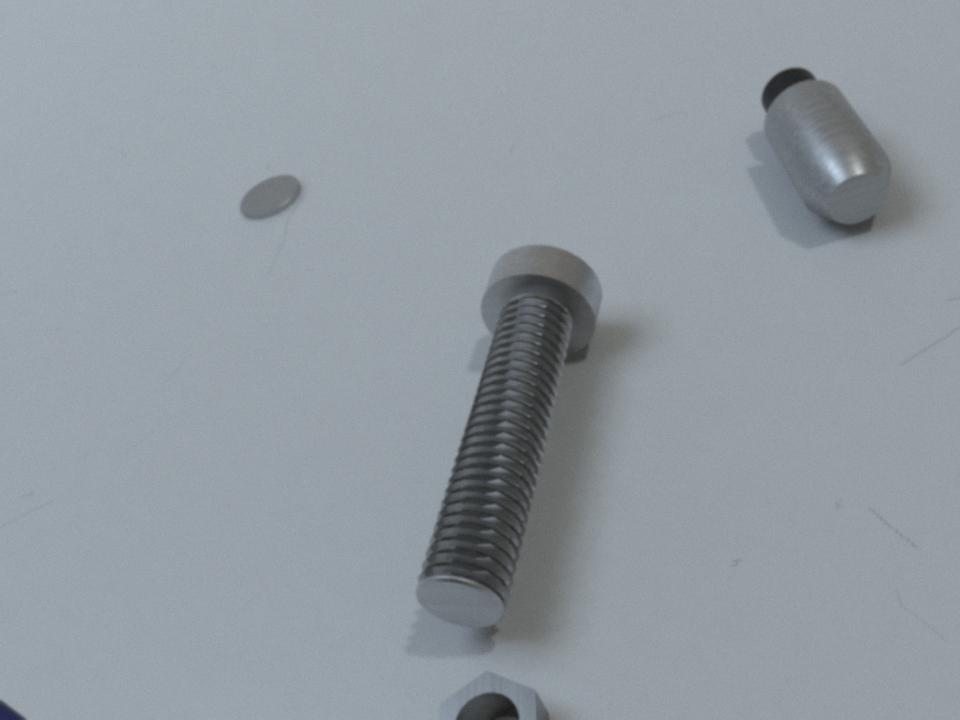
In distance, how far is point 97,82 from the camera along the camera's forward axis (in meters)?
0.43

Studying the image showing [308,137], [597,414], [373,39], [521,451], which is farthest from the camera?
[373,39]

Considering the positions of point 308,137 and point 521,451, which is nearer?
point 521,451

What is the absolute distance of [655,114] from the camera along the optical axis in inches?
10.89

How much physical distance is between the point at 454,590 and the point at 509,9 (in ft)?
0.81

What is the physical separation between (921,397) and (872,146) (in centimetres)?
5.8

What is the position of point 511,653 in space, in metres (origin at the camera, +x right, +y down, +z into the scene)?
(0.005, 0.051, 0.173)

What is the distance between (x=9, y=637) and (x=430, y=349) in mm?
110

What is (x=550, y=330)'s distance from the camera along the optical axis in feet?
0.66

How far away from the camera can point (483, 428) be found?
7.33 inches

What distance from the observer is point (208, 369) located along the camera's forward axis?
0.850ft

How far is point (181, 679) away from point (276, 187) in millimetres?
166

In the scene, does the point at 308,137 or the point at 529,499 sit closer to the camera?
the point at 529,499

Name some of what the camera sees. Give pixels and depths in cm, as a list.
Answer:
- coin (270, 197): 30.8 cm

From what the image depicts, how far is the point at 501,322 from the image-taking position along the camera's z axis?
0.21 meters

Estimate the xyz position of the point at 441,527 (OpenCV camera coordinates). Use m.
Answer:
(-0.007, 0.029, 0.175)

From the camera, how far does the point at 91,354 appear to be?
0.28m

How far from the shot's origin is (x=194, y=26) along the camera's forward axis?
0.44 meters
